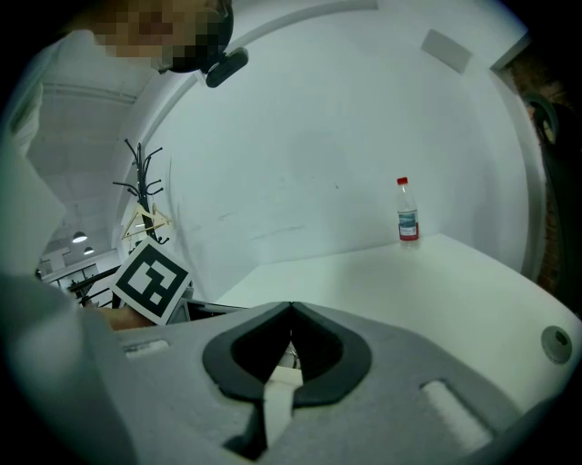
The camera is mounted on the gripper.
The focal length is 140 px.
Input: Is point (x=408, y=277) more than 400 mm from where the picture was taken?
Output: No.
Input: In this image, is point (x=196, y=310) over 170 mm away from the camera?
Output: No.
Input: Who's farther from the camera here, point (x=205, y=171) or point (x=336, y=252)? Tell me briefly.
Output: Probably point (x=205, y=171).
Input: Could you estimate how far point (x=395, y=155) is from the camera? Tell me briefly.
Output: About 389 mm from the camera.
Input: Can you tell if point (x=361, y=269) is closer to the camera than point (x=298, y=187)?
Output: Yes.
